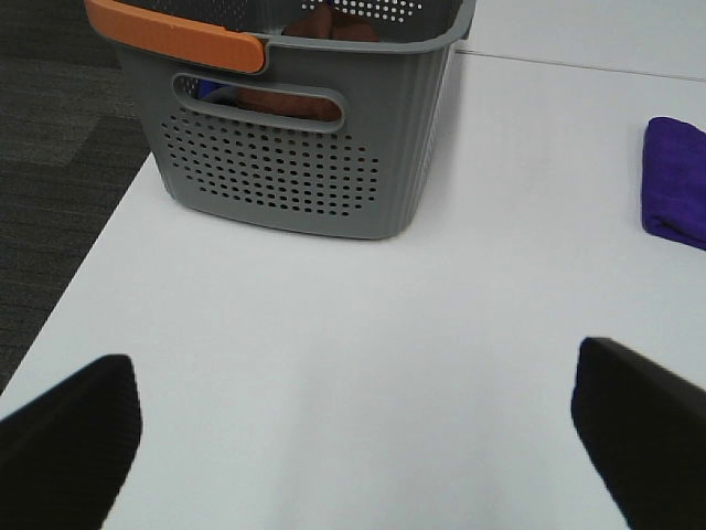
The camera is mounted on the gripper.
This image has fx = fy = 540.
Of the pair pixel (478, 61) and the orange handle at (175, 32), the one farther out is pixel (478, 61).
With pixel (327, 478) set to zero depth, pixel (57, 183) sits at 120.3 centimetres.
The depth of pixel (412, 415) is 36.8 centimetres.
